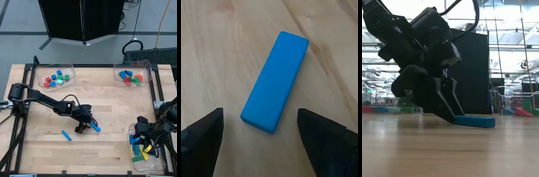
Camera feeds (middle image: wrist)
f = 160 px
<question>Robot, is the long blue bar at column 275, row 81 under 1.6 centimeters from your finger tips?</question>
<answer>Nope.</answer>
